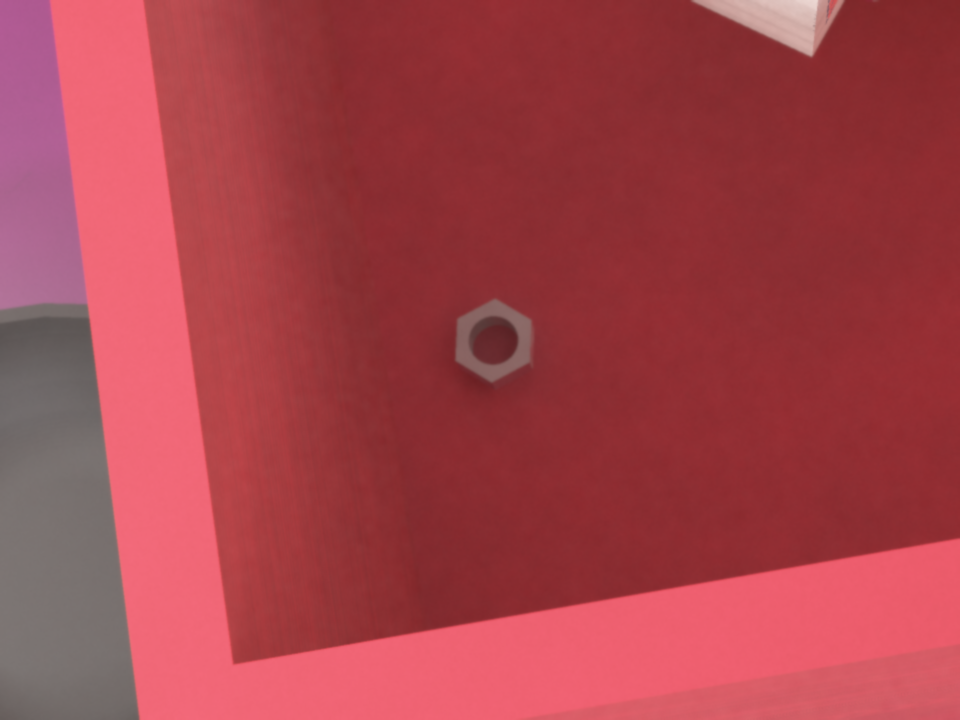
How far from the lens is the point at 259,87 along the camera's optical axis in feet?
1.24

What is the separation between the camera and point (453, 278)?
500 millimetres

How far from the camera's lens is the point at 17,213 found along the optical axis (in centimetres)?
51.7

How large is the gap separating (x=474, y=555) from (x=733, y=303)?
0.08 meters

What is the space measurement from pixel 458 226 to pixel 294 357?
0.15 metres

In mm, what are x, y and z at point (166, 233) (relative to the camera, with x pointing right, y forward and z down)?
(-39, 280, -16)

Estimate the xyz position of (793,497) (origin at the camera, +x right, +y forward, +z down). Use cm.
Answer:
(6.7, 48.2, 2.9)

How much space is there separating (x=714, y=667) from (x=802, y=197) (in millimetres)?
249

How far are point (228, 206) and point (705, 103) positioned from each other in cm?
20.2

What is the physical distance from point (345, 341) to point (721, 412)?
0.318ft

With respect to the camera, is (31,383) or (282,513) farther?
(31,383)

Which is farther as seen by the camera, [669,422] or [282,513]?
[669,422]

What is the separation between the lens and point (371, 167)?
0.51 metres

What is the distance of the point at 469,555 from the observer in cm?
48.6

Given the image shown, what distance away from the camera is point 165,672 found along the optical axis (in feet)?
0.88

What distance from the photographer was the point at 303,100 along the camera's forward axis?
0.43 m

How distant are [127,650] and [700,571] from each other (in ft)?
0.41

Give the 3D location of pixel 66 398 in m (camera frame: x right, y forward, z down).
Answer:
(-0.091, 0.497, 0.008)

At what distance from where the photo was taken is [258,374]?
0.32 meters

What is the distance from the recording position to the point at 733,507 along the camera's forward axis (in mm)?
483
